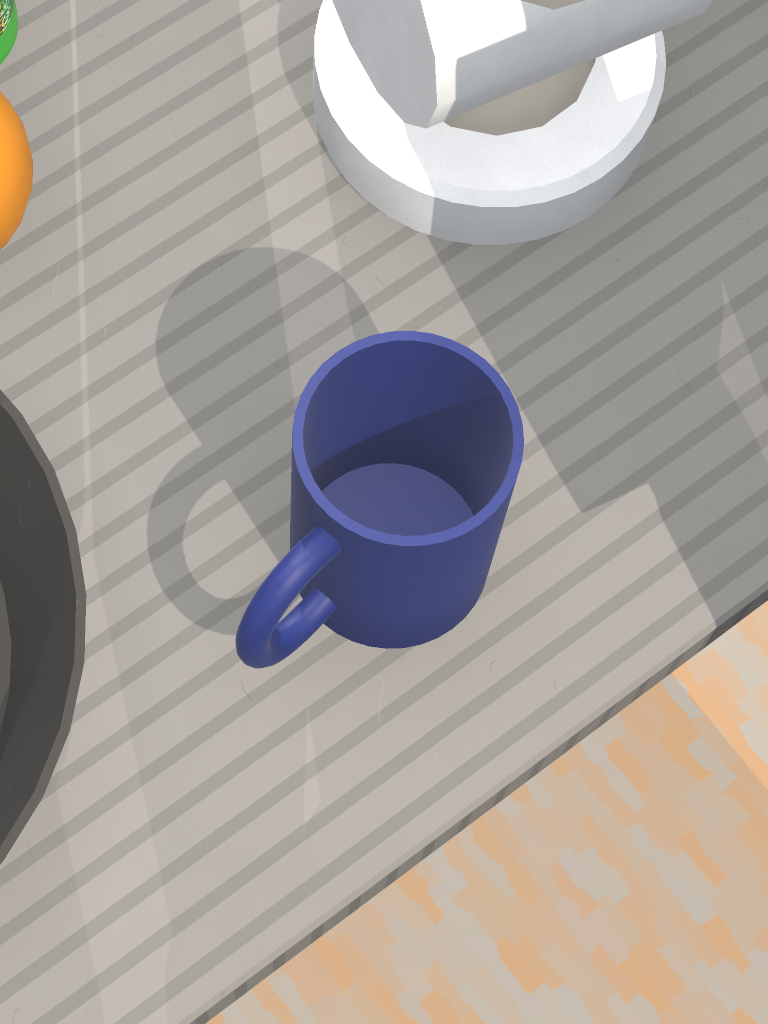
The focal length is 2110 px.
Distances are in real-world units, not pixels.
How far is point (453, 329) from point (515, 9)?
5.16 inches

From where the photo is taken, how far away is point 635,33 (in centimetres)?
65.4

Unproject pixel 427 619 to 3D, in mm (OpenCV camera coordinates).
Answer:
(13, 33, 650)

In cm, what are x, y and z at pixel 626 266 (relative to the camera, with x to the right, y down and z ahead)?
(8.4, -8.5, 72.5)

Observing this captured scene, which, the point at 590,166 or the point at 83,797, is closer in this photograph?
the point at 83,797

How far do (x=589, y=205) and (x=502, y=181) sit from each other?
39 millimetres

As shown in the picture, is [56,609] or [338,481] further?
[338,481]

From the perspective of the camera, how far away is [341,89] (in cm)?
70.4

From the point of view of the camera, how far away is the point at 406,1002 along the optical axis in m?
1.324

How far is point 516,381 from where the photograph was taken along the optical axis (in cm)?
70.8

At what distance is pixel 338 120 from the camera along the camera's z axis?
703mm

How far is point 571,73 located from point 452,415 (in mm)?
127

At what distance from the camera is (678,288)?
723 mm

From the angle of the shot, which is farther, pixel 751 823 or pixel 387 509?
pixel 751 823

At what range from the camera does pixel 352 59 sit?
0.708 meters

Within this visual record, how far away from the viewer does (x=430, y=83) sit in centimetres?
62.6

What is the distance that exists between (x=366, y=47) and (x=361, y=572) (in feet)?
0.582
